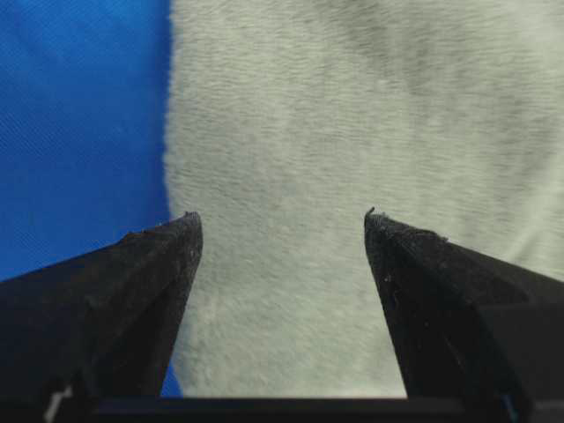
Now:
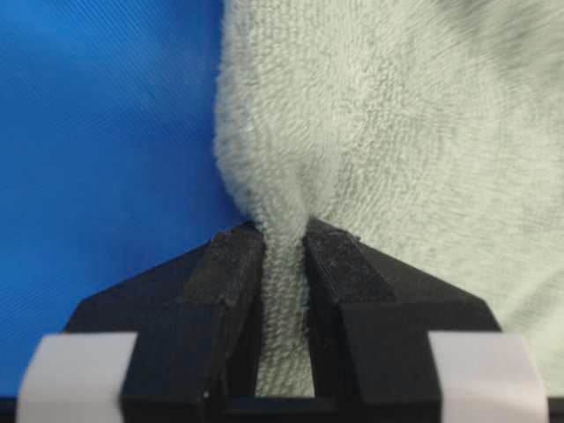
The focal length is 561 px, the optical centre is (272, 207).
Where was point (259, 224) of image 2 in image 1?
moved
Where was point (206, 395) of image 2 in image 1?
on the gripper
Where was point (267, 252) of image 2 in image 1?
moved
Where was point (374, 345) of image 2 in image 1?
on the gripper
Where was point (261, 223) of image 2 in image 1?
moved
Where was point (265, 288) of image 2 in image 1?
moved
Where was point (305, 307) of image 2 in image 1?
moved
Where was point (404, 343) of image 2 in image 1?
on the gripper
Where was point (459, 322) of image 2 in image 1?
on the gripper
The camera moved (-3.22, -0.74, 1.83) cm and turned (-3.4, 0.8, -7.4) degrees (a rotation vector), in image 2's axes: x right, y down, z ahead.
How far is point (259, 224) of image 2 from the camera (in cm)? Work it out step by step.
In image 1: it moved, so can't triangulate
Depth ~ 13.3 cm
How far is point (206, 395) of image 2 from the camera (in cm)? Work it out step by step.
In image 1: it moves with the camera, so can't triangulate
Depth ~ 7.2 cm
